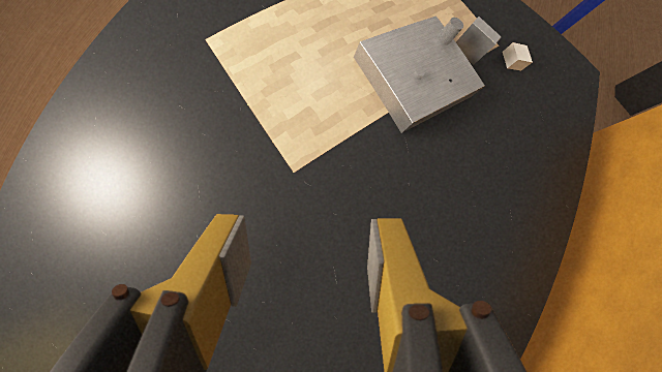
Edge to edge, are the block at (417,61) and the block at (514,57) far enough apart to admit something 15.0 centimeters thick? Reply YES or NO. NO
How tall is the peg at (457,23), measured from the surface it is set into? around 4.0 centimeters
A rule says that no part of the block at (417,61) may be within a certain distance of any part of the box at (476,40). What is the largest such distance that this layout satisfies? around 2.5 centimeters
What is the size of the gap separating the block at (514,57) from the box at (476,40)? around 5.6 centimeters
